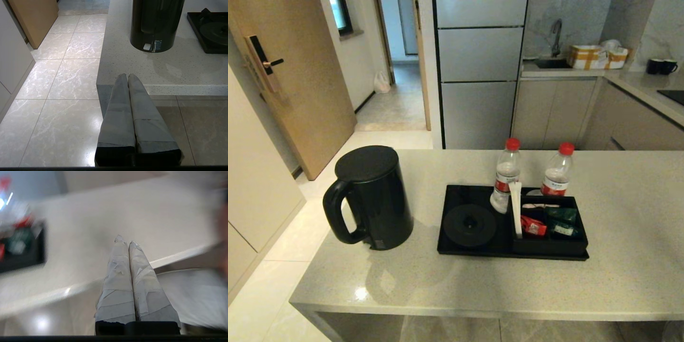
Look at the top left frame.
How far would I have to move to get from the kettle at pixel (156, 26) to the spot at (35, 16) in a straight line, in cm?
219 cm

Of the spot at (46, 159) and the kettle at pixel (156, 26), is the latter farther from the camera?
no

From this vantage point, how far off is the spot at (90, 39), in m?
2.19 m

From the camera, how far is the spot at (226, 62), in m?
0.41 m

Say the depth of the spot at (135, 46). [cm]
47 cm

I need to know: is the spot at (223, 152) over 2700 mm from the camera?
no

